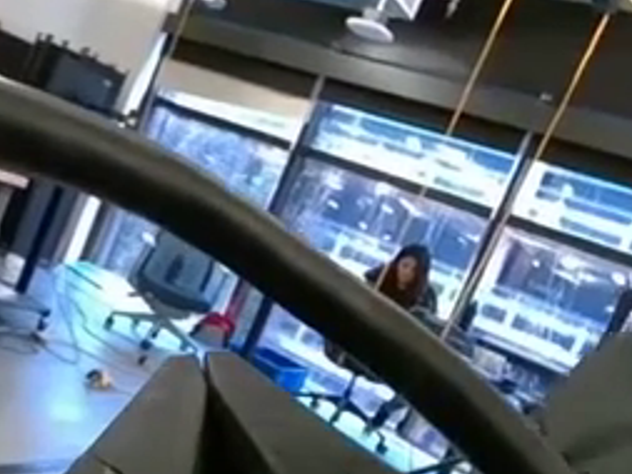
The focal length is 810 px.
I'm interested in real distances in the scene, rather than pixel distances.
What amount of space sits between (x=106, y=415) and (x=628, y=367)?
12.044ft

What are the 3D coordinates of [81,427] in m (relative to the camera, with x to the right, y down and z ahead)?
(-1.024, 0.842, 3.418)

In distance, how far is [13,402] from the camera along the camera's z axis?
10.968ft

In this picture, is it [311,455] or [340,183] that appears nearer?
[311,455]

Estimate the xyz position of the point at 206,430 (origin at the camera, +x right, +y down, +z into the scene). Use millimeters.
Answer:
(-12, 20, 84)

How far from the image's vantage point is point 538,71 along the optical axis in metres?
4.651

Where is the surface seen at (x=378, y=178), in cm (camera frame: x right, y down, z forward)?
(32.5, -33.0, 477.1)

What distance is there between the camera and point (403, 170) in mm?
4737

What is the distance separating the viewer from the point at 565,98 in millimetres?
4545

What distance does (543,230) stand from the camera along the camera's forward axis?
4.417 meters

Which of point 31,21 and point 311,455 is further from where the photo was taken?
point 31,21

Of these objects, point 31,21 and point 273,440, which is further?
point 31,21

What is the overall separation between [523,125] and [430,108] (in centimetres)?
49.4

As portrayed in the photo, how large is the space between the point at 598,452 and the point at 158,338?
15.107ft

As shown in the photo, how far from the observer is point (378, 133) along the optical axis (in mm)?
4849

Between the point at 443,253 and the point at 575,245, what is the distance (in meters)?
0.627

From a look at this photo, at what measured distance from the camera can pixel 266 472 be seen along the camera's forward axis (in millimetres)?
74

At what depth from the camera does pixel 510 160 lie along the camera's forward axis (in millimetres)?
4576

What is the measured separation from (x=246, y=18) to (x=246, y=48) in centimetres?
21.3

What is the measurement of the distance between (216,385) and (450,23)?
16.364ft

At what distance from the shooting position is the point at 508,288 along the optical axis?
14.428ft
